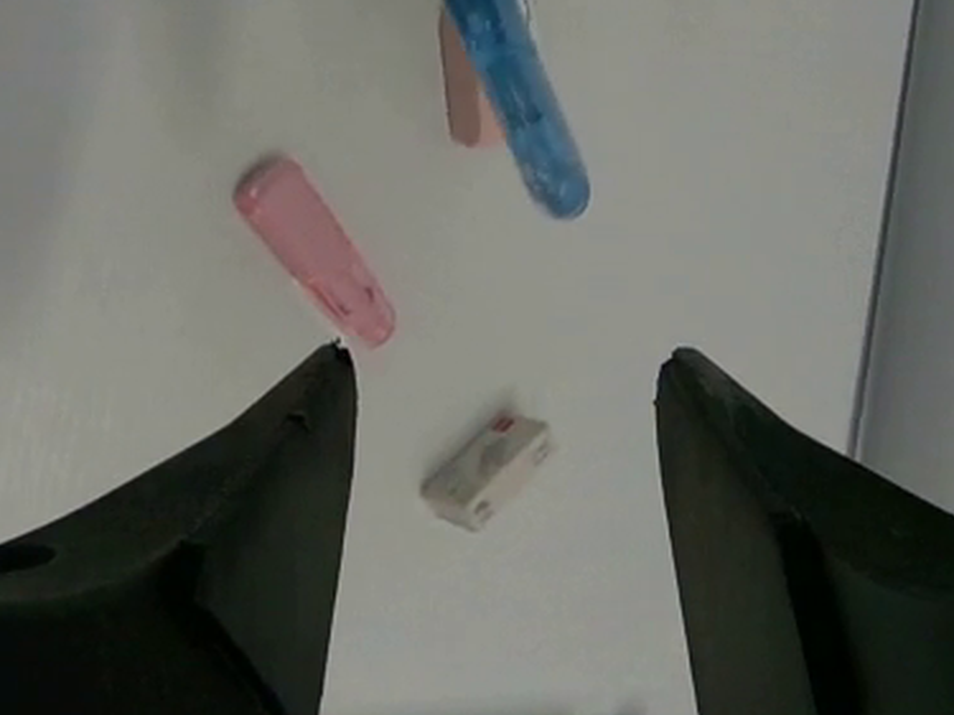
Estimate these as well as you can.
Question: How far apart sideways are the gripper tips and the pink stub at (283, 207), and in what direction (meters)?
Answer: Should be 0.084 m left.

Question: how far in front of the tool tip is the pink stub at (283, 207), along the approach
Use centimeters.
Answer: 16.5 cm.

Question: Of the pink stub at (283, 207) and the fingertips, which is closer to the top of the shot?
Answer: The pink stub at (283, 207) is closer to the top edge than the fingertips.

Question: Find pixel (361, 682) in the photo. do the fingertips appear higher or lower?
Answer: The fingertips are higher in the photo.

